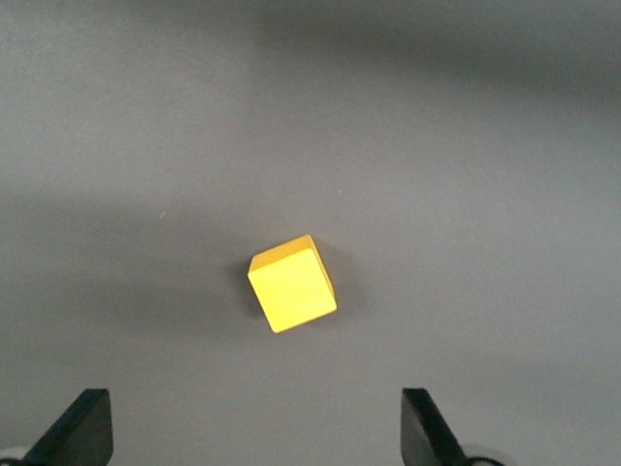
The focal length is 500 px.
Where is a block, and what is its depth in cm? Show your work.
Pixel: (293, 283)
Opposite edges: (258, 299), (325, 270)
Size in the image = √((325 - 258)² + (299 - 270)²) = 73 px
True size ≈ 5.2 cm
Depth = focal length × true size / size in the image = 500 × 5.2 / 73 = 35.6 cm
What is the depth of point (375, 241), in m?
0.397
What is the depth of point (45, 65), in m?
0.377
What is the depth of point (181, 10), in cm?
36.8
